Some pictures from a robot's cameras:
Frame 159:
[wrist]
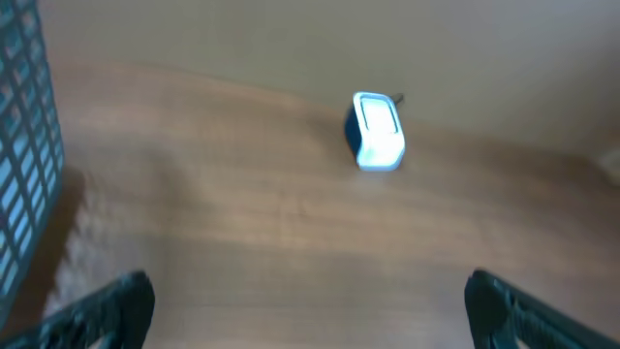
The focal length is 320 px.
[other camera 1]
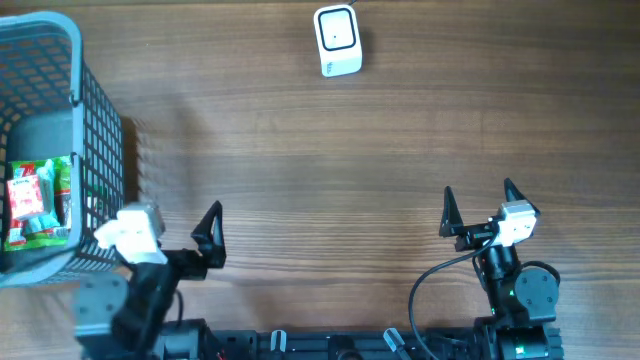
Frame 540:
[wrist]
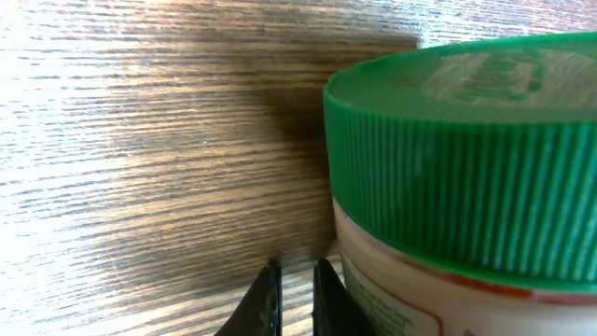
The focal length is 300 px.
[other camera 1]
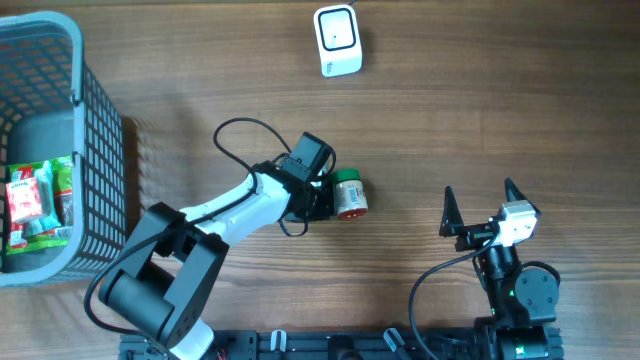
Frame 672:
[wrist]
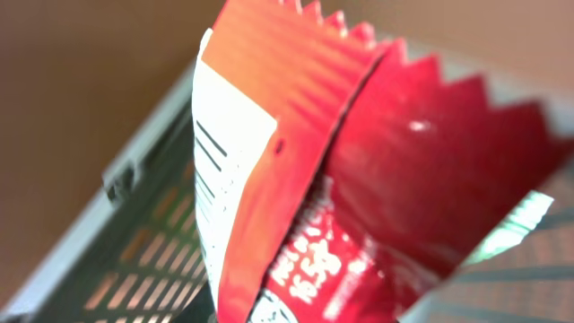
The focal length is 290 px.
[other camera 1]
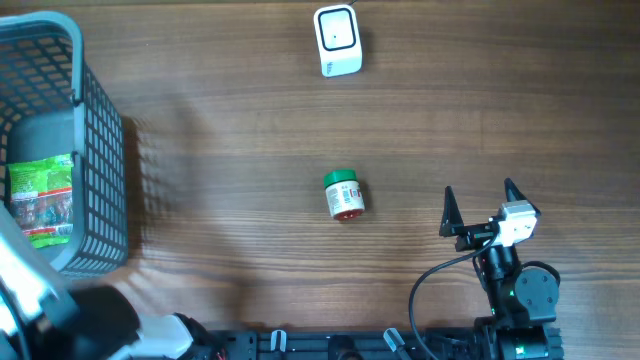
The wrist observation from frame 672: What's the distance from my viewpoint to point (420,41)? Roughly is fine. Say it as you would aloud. forty-eight centimetres
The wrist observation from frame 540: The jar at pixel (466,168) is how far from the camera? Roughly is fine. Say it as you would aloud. four centimetres
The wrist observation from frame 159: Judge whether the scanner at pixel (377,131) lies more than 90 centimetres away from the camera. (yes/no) no
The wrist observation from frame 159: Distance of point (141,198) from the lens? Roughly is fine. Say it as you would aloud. forty-two centimetres
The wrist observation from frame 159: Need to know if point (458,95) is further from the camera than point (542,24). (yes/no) yes
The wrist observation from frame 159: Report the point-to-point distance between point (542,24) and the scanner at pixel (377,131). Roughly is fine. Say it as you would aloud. forty-one centimetres
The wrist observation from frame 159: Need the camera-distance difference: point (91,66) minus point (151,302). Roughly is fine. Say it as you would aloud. forty-eight centimetres
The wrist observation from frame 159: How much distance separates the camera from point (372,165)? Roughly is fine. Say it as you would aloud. fifty-nine centimetres
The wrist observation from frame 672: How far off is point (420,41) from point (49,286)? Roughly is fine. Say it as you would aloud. fifty-five centimetres
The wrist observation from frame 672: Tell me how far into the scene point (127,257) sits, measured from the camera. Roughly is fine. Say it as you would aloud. twenty-one centimetres
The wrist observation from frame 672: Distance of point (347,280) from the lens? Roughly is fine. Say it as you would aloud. six centimetres
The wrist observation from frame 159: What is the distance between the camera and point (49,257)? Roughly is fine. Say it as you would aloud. thirty-four centimetres
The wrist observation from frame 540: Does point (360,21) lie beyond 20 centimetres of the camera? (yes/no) no
